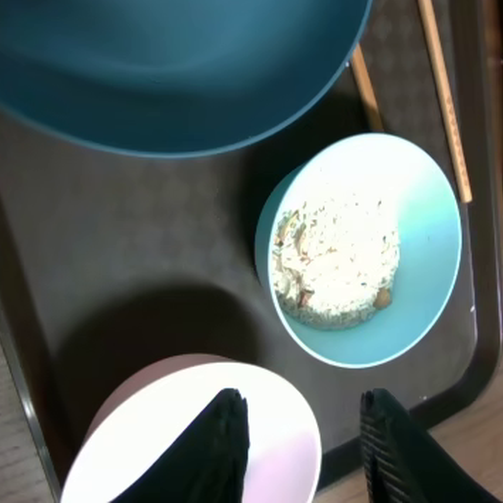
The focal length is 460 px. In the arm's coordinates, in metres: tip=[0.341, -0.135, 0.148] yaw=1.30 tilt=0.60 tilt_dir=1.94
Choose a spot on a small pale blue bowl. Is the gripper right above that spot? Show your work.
Small pale blue bowl: pixel (373, 162)
Where the gripper would land: (149, 284)
Error right in the image ≈ 0.114 m
Error up in the image ≈ 0.063 m
Image right, in the arm's axes = (cos(yaw), sin(yaw)) = (cos(1.30), sin(1.30)) = (0.267, 0.964)
Image up, in the arm's axes = (-sin(yaw), cos(yaw)) = (-0.964, 0.267)
Move = error right × image right + error up × image up = 0.114 × (0.267, 0.964) + 0.063 × (-0.964, 0.267) = (-0.030, 0.127) m
Goal = tip + move = (0.341, -0.135) + (-0.030, 0.127) = (0.311, -0.008) m
Length of the move = √((-0.030)² + 0.127²) = 0.130 m
Lined up (within 0.02 m)? 0.130 ≥ 0.02, so no
